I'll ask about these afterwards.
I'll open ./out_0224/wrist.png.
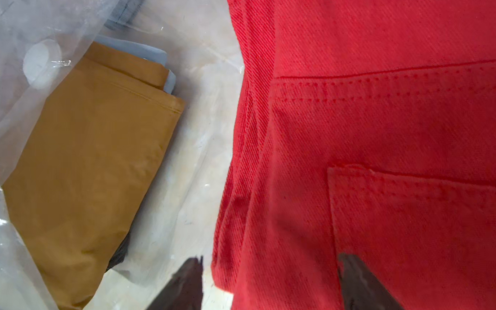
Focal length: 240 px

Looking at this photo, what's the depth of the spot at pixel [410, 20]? about 9.4 cm
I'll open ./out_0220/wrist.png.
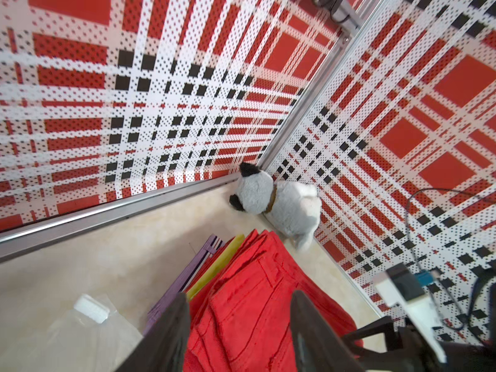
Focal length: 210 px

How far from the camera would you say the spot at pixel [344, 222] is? about 66.7 cm
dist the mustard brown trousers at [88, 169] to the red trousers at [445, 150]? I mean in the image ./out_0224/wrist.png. about 34.1 cm
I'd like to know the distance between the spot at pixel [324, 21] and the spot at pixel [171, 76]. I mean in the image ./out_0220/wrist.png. about 35.6 cm
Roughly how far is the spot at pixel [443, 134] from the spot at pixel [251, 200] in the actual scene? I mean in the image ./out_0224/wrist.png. about 9.0 cm
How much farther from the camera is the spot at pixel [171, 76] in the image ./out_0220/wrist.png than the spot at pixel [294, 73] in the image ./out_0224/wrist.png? 21.6 cm
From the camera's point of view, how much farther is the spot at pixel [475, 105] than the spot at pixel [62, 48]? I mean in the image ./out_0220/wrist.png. about 23.0 cm
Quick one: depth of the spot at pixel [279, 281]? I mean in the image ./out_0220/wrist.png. about 36.4 cm
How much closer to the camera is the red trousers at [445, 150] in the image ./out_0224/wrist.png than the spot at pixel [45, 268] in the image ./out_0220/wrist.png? 20.8 cm
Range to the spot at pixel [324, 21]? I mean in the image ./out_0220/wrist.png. about 45.7 cm
